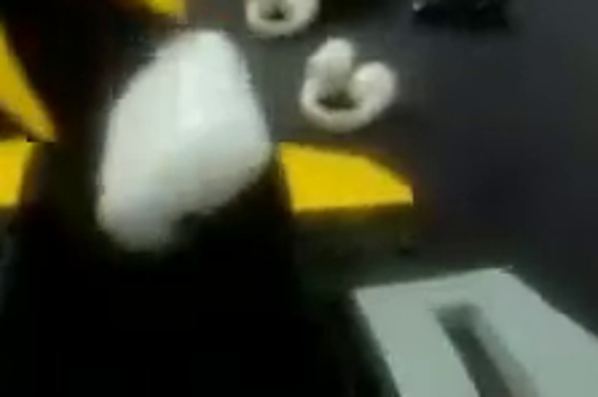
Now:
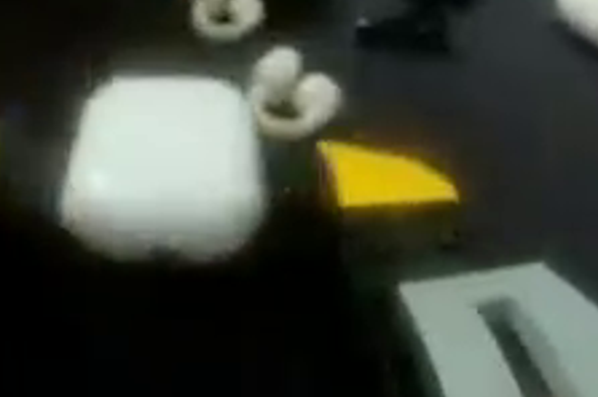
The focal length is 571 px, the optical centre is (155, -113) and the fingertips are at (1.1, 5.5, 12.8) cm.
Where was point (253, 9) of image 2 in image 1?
[307, 3]
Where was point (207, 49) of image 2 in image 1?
[259, 46]
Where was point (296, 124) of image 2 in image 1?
[352, 115]
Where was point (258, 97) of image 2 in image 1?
[312, 91]
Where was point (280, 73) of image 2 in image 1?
[334, 65]
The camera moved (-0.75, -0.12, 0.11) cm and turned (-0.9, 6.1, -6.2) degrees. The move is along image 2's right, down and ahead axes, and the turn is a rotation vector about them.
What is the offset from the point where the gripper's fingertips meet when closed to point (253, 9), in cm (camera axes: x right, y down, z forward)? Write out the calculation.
In image 1: (307, 3)
Lens distortion: too large to triangulate
Estimated depth ≈ 21.4 cm
Right of the camera ≈ 3.8 cm
Down from the camera ≈ 4.7 cm
From the fingertips = (right, down, depth) − fingertips = (3.8, 4.7, 21.4) − (1.1, 5.5, 12.8) = (2.7, -0.8, 8.6) cm
Would the fingertips close on that exact spot? no
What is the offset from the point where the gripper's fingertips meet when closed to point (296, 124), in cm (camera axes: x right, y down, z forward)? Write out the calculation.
In image 1: (352, 115)
Lens distortion: too large to triangulate
Estimated depth ≈ 14.6 cm
Right of the camera ≈ 3.9 cm
Down from the camera ≈ 6.6 cm
From the fingertips = (right, down, depth) − fingertips = (3.9, 6.6, 14.6) − (1.1, 5.5, 12.8) = (2.8, 1.1, 1.8) cm
Would the fingertips close on that exact spot? no
